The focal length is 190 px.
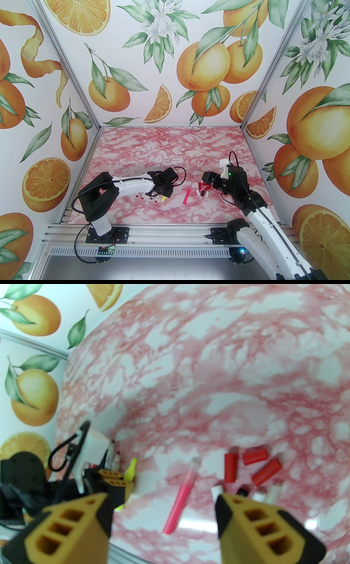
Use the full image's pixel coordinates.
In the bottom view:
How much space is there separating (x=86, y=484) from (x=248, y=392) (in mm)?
270

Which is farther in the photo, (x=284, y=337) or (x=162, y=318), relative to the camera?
(x=162, y=318)

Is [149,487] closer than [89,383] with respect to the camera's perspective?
Yes

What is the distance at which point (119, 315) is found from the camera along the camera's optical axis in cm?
50.2

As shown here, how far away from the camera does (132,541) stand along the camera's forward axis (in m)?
0.298

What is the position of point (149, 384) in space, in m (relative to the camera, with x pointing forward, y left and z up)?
(0.345, 0.030, 0.060)

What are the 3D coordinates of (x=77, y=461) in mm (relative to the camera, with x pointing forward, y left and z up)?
(229, 122, -63)

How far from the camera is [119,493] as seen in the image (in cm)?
27.0

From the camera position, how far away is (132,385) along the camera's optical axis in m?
0.376

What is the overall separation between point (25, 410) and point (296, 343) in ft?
3.062

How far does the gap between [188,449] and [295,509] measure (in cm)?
17.8

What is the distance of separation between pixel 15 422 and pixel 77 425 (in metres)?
0.395

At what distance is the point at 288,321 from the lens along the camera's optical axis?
189 mm

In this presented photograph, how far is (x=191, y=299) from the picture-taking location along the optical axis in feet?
1.049

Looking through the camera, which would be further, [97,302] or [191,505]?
[97,302]

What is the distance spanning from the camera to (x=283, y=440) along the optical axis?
0.181m

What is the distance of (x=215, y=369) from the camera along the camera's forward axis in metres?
0.260
